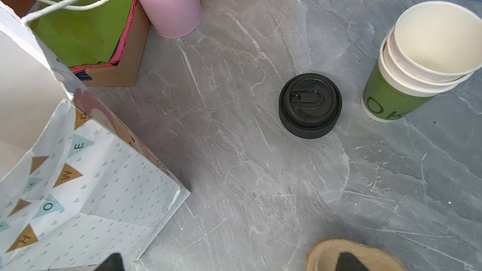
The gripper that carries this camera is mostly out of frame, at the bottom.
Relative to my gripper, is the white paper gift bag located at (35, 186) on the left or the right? In this image, the white paper gift bag sits on the gripper's left.
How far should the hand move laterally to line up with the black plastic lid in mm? Taken left-right from the claw, the black plastic lid is located 121 millimeters to the right.
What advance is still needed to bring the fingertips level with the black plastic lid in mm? Counting only the direction the gripper points, the black plastic lid is ahead of the jaw tips by 270 millimeters.
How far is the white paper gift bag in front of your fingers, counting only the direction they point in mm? Projected onto the approach axis, the distance from the fingertips to the white paper gift bag comes to 53 millimeters.
